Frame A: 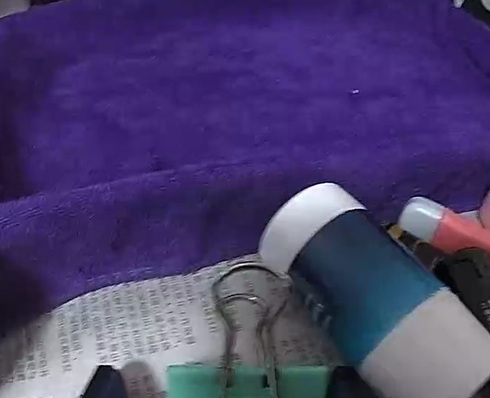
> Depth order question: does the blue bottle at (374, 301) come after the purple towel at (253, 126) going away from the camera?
No.
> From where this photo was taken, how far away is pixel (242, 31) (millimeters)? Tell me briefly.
Close to 284 mm.
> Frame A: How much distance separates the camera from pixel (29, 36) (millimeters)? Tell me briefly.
That's 243 mm.
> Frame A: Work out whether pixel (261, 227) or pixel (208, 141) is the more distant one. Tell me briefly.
My answer is pixel (208, 141).
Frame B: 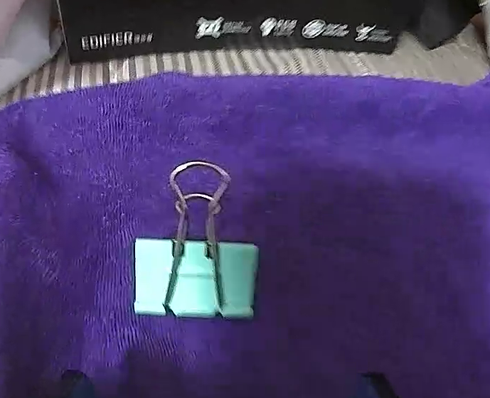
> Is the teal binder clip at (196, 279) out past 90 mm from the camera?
Yes.
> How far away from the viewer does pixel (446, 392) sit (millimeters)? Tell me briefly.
Looks like 143 mm.
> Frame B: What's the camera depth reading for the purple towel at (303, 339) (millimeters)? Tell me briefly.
I'd say 149 mm.
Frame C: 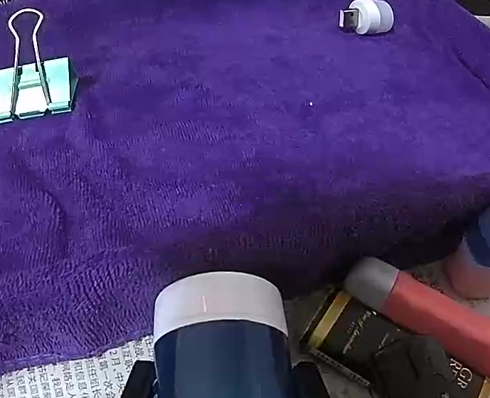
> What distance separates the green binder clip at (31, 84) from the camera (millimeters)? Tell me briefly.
Somewhere near 187 mm.
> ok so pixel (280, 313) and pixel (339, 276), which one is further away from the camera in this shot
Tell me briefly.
Pixel (339, 276) is the farther one.
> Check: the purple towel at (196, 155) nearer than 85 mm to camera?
No.
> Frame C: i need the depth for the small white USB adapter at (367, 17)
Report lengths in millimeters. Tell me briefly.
Roughly 247 mm from the viewpoint.
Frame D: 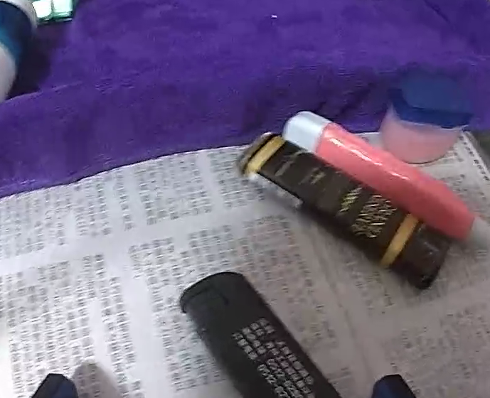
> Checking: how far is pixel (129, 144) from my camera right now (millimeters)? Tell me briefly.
The camera is 151 mm from pixel (129, 144).
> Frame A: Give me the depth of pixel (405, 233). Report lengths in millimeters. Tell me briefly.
Its depth is about 154 mm.
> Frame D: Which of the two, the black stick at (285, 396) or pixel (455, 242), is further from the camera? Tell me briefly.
It would be pixel (455, 242).
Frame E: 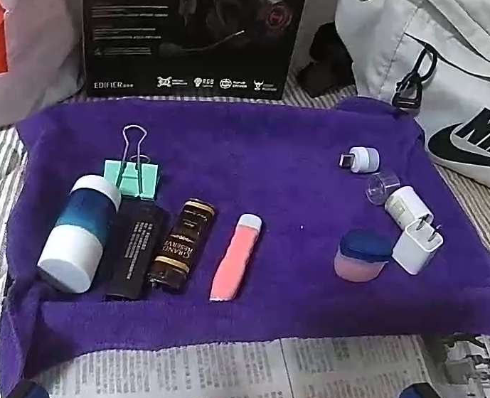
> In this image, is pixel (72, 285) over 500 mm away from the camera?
No.
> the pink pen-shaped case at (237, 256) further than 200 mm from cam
Yes.
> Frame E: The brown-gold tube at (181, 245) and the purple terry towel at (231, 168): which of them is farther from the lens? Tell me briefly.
The purple terry towel is the more distant one.
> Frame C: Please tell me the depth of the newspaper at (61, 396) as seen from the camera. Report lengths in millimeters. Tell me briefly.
The camera is 112 mm from the newspaper at (61, 396).
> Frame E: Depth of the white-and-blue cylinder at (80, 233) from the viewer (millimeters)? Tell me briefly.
Roughly 248 mm from the viewpoint.
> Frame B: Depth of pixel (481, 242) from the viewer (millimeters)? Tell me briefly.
187 mm from the camera.
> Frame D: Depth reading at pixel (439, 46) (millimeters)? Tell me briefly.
Maybe 233 mm.
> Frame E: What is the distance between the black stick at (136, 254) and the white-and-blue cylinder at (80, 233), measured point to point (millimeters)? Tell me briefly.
Just about 40 mm.
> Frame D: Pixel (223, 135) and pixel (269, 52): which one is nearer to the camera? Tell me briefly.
Pixel (223, 135) is closest.
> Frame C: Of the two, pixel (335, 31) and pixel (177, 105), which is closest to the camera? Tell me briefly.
Pretty sure it's pixel (177, 105).
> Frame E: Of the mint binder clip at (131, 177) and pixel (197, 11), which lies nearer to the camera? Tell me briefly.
I'd say the mint binder clip at (131, 177).
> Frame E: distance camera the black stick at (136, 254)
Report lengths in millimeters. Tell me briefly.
The depth is 270 mm.
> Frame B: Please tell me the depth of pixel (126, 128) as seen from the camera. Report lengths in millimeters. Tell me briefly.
Estimated at 171 mm.
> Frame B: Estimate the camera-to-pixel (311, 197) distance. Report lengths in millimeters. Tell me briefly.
Estimated at 187 mm.
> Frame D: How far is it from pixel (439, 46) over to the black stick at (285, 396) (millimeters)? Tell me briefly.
Close to 221 mm.
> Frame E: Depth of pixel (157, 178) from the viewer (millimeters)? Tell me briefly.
Roughly 329 mm from the viewpoint.
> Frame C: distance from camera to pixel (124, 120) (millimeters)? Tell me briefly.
188 mm.
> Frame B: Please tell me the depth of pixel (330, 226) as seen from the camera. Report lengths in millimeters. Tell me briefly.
Somewhere near 179 mm.
